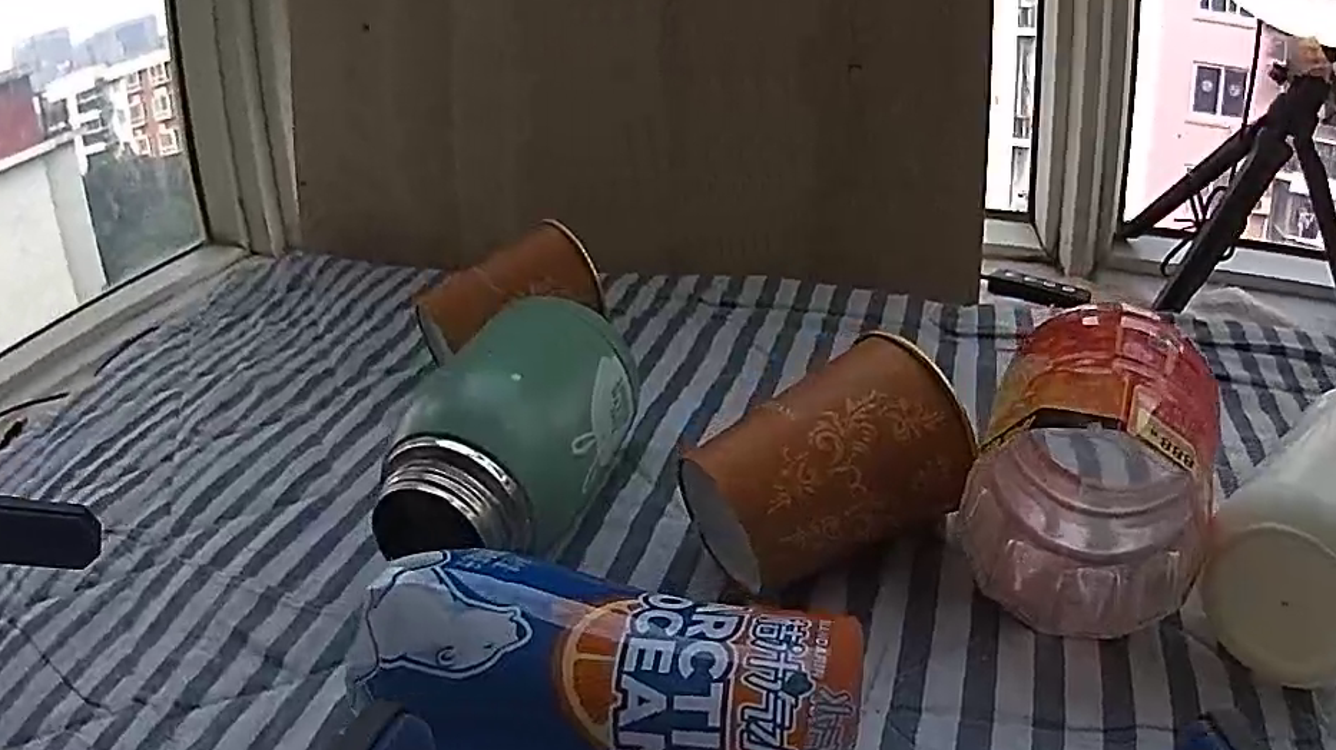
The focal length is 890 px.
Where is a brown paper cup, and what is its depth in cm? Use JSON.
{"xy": [825, 467], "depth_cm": 28.3}
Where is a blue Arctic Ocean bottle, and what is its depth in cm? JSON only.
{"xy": [622, 722], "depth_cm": 18.3}
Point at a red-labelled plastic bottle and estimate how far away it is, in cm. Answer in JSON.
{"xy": [1094, 467], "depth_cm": 24.8}
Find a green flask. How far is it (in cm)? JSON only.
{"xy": [524, 437], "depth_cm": 28.7}
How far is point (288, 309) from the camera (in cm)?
56.1
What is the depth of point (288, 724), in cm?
24.1
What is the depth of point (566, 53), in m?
0.55
